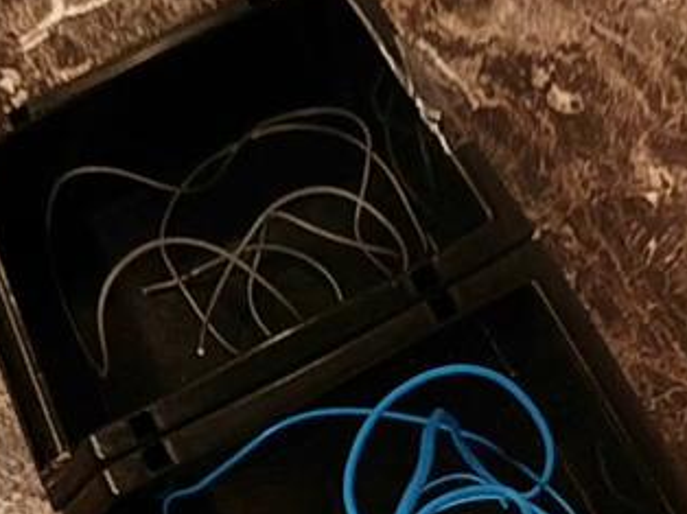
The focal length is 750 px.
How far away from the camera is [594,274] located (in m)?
0.285

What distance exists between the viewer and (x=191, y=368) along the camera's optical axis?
0.918 feet

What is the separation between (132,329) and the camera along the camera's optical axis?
28.6 cm

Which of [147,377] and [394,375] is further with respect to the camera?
[147,377]

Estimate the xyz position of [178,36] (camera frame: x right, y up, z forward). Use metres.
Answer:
(-0.055, 0.073, 0.237)

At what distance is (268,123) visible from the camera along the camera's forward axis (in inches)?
11.85

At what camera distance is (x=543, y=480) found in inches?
9.94

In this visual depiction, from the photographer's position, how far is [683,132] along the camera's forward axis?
30.1cm

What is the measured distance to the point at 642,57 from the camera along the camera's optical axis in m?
0.314

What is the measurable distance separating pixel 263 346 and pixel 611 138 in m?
0.182

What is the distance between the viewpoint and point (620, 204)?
0.293 metres

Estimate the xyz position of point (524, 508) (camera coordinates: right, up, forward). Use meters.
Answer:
(0.062, -0.088, 0.245)

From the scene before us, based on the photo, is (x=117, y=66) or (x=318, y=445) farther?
(x=318, y=445)

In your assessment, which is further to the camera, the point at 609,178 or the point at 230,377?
the point at 609,178

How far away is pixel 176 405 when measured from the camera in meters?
0.200

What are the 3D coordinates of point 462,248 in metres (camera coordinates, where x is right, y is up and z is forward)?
(0.033, 0.002, 0.209)

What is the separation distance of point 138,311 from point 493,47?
18.8 centimetres

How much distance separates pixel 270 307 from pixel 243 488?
0.069 m

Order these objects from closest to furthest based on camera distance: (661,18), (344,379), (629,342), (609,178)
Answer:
(344,379) < (629,342) < (609,178) < (661,18)

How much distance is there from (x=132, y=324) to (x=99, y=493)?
94mm

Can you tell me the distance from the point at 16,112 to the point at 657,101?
10.25 inches

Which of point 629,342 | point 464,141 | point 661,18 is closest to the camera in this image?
point 464,141

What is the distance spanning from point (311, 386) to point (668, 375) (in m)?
0.153
